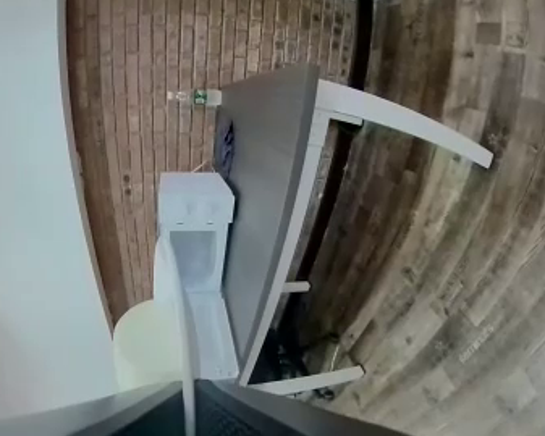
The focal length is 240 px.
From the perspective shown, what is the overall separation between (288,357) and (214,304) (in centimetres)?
93.9

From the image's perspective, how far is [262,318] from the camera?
644 mm

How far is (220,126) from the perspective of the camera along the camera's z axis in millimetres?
1051

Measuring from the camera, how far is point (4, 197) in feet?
2.415

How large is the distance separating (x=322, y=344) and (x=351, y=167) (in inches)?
44.47

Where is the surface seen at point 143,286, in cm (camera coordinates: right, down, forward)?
(-83.3, 43.9, 139.3)

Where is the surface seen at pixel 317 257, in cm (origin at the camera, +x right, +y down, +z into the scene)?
(31.4, 26.3, 170.7)

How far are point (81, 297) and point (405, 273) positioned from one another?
1.754 meters

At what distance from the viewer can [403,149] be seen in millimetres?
1139

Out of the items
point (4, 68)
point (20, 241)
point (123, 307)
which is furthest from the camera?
point (123, 307)

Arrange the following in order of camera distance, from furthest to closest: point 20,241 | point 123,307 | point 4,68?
1. point 123,307
2. point 20,241
3. point 4,68

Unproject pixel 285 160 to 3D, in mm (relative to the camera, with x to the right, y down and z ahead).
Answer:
(28, -115, 509)

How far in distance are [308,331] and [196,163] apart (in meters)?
1.389

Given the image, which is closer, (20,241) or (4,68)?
(4,68)

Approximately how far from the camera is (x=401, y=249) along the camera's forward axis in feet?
3.688

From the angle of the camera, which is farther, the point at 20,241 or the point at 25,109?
the point at 20,241

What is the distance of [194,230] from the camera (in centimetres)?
82.7

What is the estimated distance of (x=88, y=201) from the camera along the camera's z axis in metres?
1.053

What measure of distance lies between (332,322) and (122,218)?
1.420 m

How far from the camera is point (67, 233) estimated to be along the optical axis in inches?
37.16

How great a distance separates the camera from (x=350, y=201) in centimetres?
145.9

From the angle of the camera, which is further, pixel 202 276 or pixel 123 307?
pixel 123 307

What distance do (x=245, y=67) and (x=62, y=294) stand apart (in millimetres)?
1618
